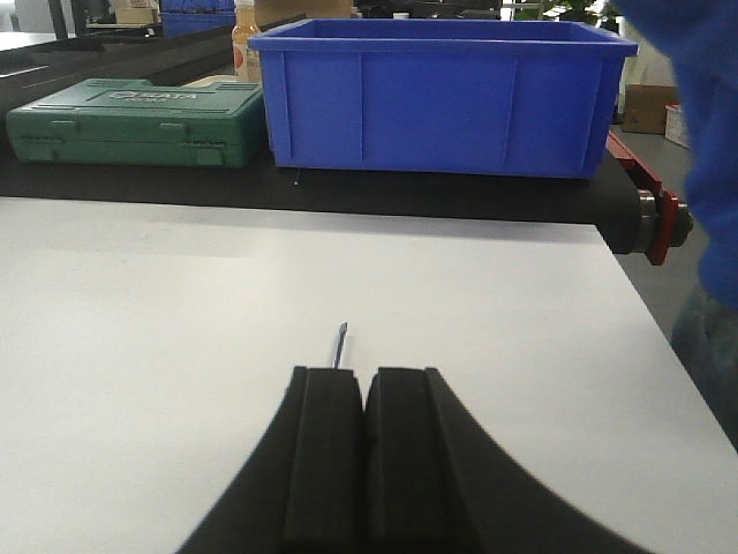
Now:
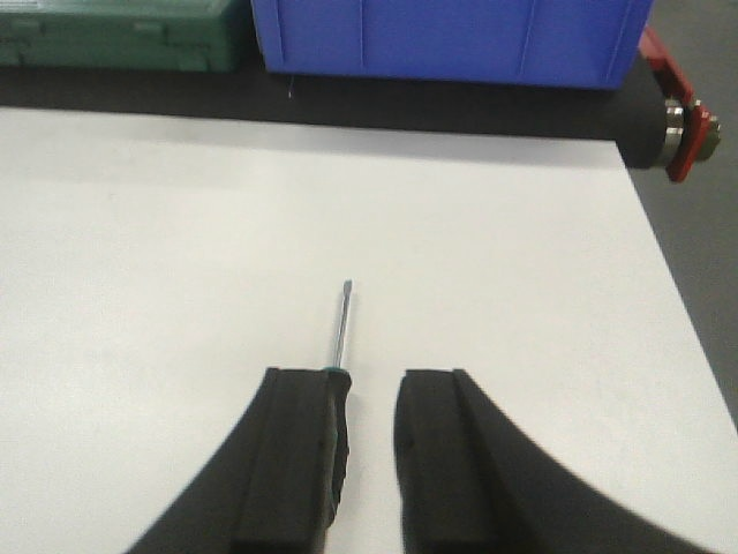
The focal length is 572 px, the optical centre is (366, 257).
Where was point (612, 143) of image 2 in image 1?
[592, 226]
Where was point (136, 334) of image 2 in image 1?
[138, 368]
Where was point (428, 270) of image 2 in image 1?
[422, 320]
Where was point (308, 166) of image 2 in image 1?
[310, 241]
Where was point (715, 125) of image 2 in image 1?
[685, 211]
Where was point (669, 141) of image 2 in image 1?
[644, 226]
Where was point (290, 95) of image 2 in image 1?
[296, 184]
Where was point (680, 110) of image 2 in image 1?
[652, 198]
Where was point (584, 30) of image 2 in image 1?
[557, 128]
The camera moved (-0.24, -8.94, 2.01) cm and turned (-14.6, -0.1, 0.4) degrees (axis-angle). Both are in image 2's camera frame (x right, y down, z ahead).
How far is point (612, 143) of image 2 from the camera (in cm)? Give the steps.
Same point in image 1: (592, 226)
Lens distortion: small
With the camera's turn undone = (592, 226) rotated by (14.6, 0.1, -0.4) degrees = (603, 73)
Shift in y = 73 - 143 = -70 px
Pixels from centre = 73 - 257 = -184 px
Depth = (focal length * move down - pixels from centre * move ahead) / shift = (572 * (-8.94) - (-184) * 2.01) / (-70) = (-5113.68 - (-369.84)) / (-70) = -4743.84 / (-70) = 67.8 cm
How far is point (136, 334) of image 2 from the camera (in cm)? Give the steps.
Same point in image 1: (138, 368)
Lens distortion: small
With the camera's turn undone = (138, 368) rotated by (14.6, 0.1, -0.4) degrees = (143, 222)
Shift in y = 222 - 334 = -112 px
Pixels from centre = 222 - 257 = -35 px
Depth = (focal length * move down - pixels from centre * move ahead) / shift = (572 * (-8.94) - (-35) * 2.01) / (-112) = (-5113.68 - (-70.35)) / (-112) = -5043.33 / (-112) = 45.0 cm
